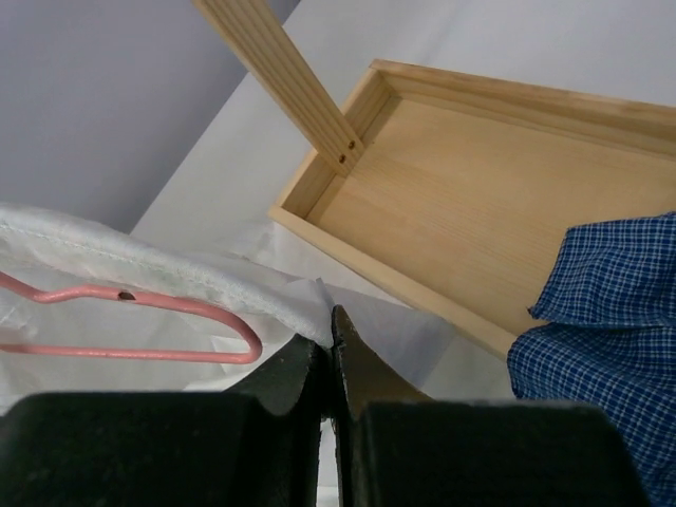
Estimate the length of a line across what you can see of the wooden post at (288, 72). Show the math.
True size ≈ 4.7 cm
Endpoints: (267, 90), (303, 60)
Size in pixels = sqrt((303 - 267)^2 + (90 - 60)^2) = 47 px
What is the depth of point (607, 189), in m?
0.364
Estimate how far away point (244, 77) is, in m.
0.739
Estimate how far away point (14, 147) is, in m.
0.609
